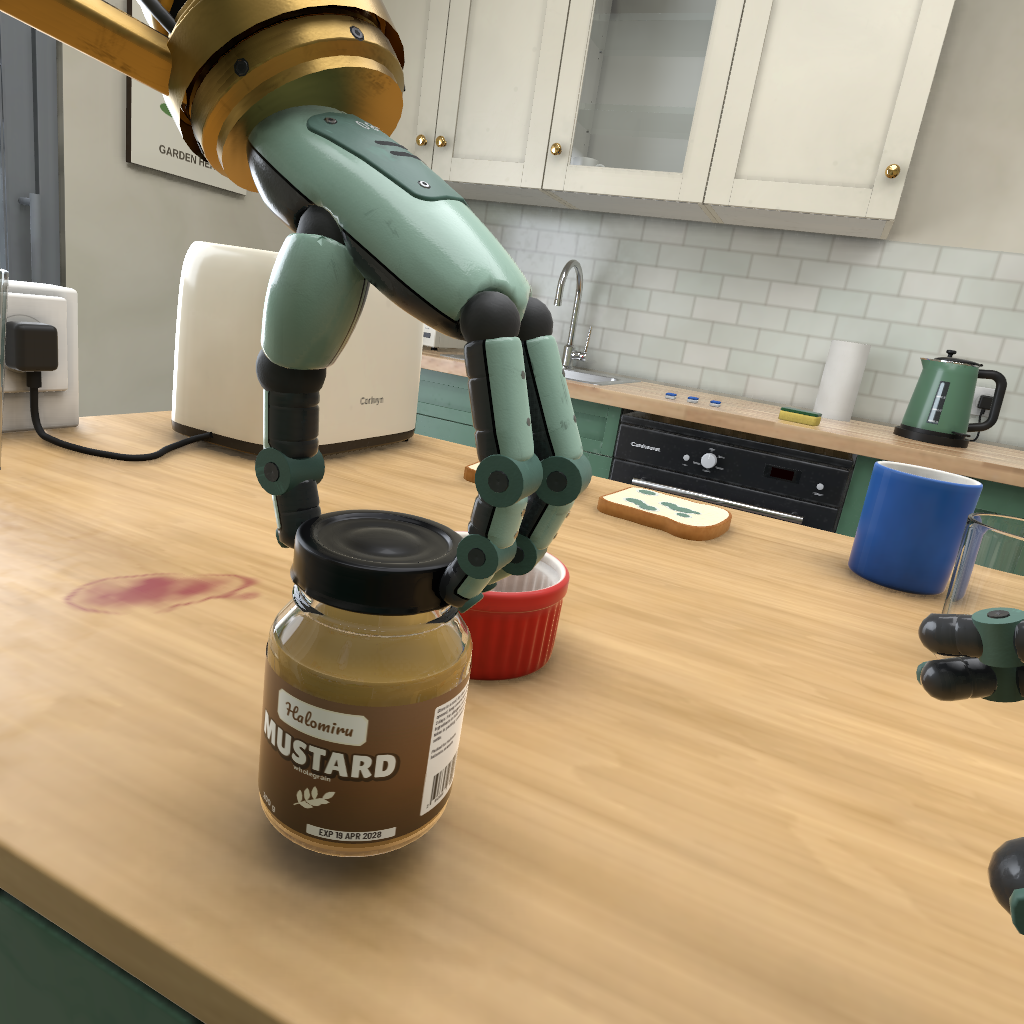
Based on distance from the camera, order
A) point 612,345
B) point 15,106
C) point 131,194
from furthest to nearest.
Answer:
1. point 612,345
2. point 131,194
3. point 15,106

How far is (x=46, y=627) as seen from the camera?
0.326m

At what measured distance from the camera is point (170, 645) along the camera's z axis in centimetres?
32.7

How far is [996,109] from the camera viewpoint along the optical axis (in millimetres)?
1981

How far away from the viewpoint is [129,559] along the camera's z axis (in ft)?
1.353

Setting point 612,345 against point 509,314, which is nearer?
point 509,314

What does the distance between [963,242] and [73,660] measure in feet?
8.090

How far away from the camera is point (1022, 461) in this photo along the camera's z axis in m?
1.773

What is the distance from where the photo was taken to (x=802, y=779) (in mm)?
301

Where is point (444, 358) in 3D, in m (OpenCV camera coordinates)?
(-0.203, -0.462, 2.140)

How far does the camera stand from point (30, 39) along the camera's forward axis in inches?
65.40

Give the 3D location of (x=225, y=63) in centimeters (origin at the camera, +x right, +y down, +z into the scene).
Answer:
(-6.9, -10.8, 17.1)

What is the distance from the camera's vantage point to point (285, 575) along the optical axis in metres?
0.424

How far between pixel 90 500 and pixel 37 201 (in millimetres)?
1644

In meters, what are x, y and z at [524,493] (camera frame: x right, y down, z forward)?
(0.003, -0.005, 0.174)

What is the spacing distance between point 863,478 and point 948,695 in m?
1.743

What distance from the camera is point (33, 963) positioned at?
212mm

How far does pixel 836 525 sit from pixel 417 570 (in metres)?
1.860

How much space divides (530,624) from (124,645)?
0.606 ft

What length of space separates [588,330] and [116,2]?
5.290ft

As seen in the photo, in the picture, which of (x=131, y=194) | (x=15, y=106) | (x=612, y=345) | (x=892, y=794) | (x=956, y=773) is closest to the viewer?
(x=892, y=794)

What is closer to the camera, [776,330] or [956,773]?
[956,773]

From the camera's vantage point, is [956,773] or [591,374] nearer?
[956,773]
